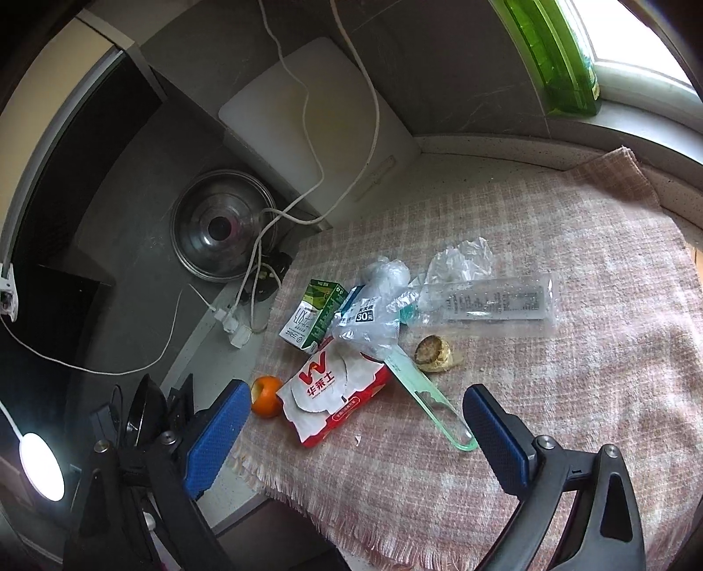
Question: Range to the surface at x=363, y=235? [cm] Round it. Answer in a sentence.
Answer: In camera coordinates, the surface at x=363, y=235 has a depth of 48cm.

Question: Quick sanity check: the surface at x=367, y=207 more than 30cm out from the camera?
Answer: yes

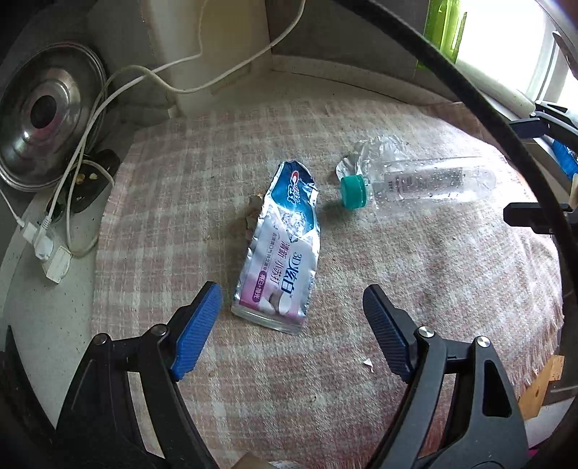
Question: Range to the surface at x=427, y=141? [cm] Round it. Answer in a sentence.
Answer: In camera coordinates, the surface at x=427, y=141 has a depth of 28cm.

Question: Quick sanity check: the surface at x=242, y=245 more than 12cm out from the camera?
Answer: yes

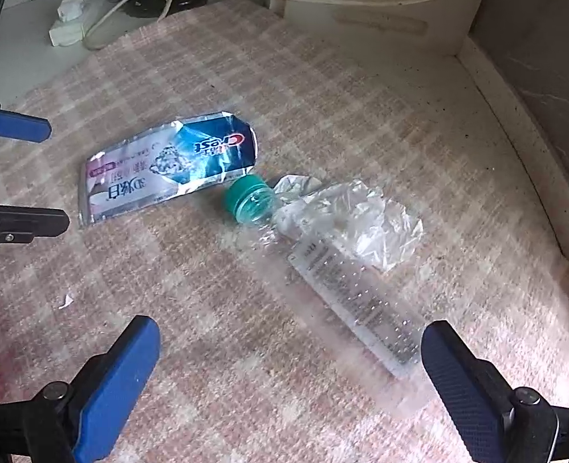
Question: Range to the surface at x=284, y=372? [cm] Round it. Answer in a sentence.
Answer: In camera coordinates, the surface at x=284, y=372 has a depth of 21cm.

Question: Quick sanity check: the surface at x=304, y=93 more than 54cm out from the camera?
Answer: no

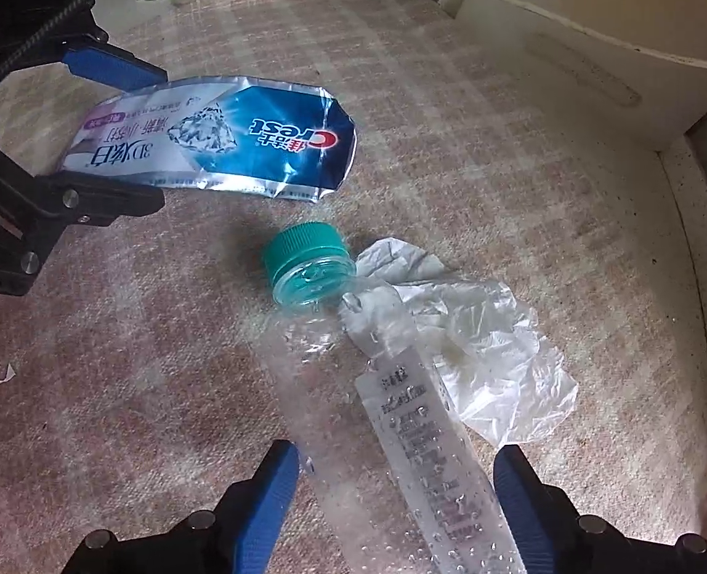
Question: Range to the surface at x=133, y=151? [cm] Round it. Answer in a sentence.
Answer: In camera coordinates, the surface at x=133, y=151 has a depth of 14cm.

Question: Quick sanity check: the surface at x=533, y=286 more than 9.4cm out from the camera?
Answer: yes

